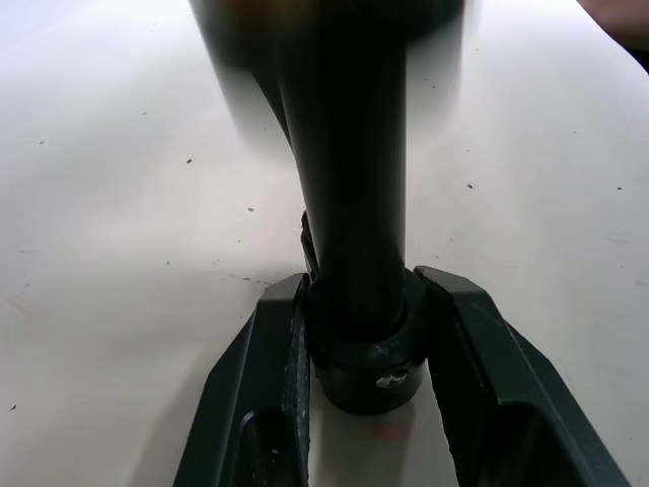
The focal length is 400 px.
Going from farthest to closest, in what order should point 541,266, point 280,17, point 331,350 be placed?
point 541,266, point 331,350, point 280,17

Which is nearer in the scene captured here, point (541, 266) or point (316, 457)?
point (316, 457)

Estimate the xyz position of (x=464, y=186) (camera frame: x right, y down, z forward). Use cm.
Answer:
(5.1, -2.1, 14.8)

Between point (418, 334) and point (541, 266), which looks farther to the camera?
point (541, 266)

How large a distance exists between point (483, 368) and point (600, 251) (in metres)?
0.09

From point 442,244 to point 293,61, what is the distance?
90mm

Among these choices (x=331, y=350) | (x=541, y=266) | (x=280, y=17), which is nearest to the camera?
(x=280, y=17)

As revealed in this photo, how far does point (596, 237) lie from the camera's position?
0.13 metres

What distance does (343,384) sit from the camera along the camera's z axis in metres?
0.08

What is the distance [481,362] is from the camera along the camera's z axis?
2.44 inches

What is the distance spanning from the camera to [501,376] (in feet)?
0.20

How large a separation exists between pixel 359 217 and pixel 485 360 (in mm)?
30

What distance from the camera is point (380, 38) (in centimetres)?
5.0

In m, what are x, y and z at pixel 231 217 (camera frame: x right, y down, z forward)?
(-0.032, -0.008, 0.135)

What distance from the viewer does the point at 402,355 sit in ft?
0.25

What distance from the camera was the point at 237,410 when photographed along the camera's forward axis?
59 mm

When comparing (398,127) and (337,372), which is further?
(337,372)

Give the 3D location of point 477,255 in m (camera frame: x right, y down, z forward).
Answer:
(0.047, 0.004, 0.125)

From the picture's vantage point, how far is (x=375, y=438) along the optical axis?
0.09 metres

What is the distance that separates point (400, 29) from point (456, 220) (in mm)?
94

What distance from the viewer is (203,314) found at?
11.1 cm
